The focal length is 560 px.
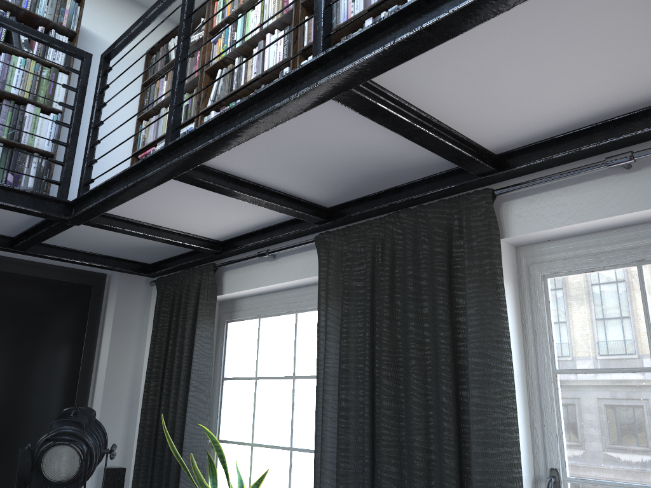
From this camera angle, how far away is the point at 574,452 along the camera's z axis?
186cm

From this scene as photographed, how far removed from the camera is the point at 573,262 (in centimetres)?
198

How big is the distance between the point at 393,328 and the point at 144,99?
2.88 m

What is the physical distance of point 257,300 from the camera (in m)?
3.27

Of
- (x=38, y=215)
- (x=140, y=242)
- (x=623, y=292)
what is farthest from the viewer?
(x=140, y=242)

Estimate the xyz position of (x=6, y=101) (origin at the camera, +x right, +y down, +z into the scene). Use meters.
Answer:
(-1.86, -0.70, 3.29)

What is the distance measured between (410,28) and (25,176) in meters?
2.75

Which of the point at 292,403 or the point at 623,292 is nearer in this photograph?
the point at 623,292

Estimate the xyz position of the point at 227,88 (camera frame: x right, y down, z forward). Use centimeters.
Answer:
(-58, -78, 331)

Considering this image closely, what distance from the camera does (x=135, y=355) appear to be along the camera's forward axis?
3.77m

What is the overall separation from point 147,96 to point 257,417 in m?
2.46

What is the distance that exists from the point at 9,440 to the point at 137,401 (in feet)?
2.44

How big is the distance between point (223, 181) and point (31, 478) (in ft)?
5.22

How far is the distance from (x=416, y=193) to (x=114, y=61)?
2813 mm

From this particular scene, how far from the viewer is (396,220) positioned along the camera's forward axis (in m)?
2.34

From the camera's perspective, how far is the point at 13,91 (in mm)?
3298

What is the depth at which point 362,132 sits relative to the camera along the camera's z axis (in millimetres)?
1939

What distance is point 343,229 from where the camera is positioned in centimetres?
256

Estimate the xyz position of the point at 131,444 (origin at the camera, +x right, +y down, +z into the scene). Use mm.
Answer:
(-1253, 1440, 3634)

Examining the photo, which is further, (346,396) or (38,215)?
(38,215)

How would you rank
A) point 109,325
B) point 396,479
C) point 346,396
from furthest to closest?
point 109,325 > point 346,396 > point 396,479

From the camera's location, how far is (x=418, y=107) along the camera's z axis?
1764 mm

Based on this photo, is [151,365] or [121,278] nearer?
[151,365]
